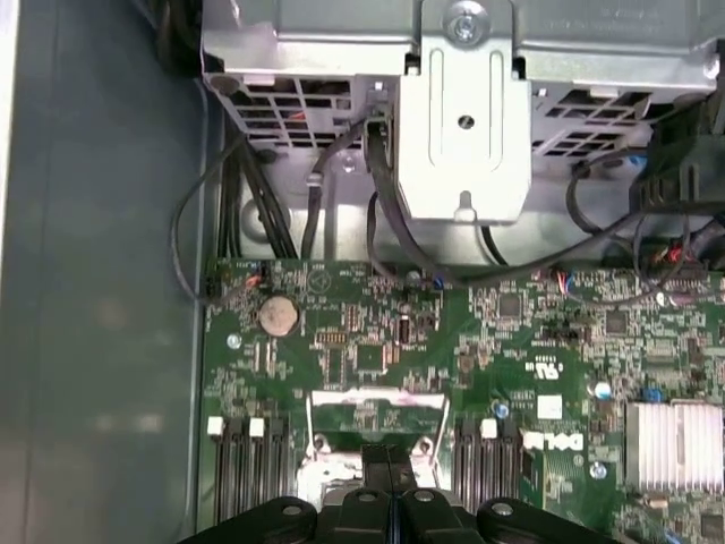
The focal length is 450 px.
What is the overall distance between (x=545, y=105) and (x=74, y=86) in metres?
0.17

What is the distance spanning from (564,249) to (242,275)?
0.555 feet

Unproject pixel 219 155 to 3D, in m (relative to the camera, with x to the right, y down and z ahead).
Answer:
(-0.070, -0.060, 0.223)

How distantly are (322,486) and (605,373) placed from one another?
16.1 centimetres

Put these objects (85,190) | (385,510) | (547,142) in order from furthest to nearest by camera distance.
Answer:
(547,142)
(85,190)
(385,510)

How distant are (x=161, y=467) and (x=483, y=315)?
0.17 m

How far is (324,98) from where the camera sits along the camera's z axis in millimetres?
187

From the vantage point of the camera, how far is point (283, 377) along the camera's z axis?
9.36 inches

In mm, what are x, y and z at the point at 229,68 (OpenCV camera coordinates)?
(-48, -76, 164)

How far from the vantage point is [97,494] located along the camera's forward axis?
148 millimetres

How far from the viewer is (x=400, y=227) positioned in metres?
0.17

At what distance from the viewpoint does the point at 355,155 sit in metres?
0.25

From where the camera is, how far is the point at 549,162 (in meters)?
0.26

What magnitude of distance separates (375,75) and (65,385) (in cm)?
14.5

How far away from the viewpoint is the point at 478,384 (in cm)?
23.8

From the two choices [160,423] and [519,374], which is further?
[519,374]

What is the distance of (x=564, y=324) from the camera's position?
0.24m

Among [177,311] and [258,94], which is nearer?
[258,94]

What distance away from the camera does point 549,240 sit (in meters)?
0.26

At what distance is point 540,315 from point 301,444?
14.4 centimetres

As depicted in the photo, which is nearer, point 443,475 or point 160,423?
point 160,423

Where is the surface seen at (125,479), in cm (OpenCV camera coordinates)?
(-8.7, 7.6, 16.6)

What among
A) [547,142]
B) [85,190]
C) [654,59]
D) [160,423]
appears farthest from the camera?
[547,142]
